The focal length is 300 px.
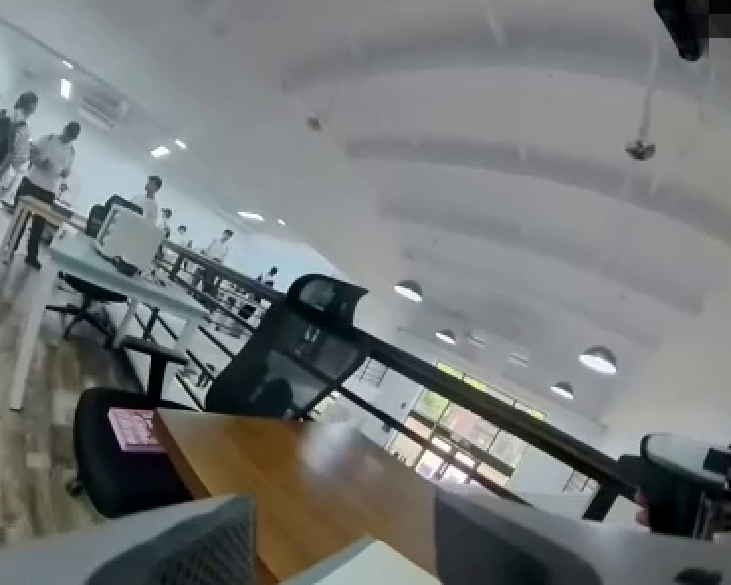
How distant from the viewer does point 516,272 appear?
5.128 meters

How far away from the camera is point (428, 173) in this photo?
427.3 centimetres

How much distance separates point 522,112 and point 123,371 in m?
4.106

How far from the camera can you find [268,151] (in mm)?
3909

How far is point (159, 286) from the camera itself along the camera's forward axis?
1323 millimetres

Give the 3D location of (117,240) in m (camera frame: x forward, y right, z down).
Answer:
(1.164, -1.142, -0.292)

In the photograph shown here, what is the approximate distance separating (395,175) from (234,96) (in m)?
2.553

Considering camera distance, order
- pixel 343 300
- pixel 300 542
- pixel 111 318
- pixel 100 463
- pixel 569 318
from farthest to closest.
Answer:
pixel 569 318 → pixel 111 318 → pixel 343 300 → pixel 100 463 → pixel 300 542

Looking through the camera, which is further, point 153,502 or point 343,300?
point 343,300

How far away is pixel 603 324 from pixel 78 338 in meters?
6.913

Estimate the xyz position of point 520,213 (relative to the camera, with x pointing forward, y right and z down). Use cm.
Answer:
(394.1, 209.0, -112.6)

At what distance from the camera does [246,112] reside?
346.0cm

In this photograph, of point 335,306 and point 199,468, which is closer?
point 199,468

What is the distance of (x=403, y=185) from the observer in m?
4.860

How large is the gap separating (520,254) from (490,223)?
0.748 meters

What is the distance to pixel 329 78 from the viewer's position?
3281mm

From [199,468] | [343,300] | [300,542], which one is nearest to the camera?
[300,542]

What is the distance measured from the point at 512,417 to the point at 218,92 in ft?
13.753

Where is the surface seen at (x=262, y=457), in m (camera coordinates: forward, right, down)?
(0.397, -0.158, 0.250)

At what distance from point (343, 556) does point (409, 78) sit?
12.363ft

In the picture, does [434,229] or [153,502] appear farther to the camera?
[434,229]

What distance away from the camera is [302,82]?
11.404 ft

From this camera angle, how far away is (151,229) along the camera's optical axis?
1.292 meters
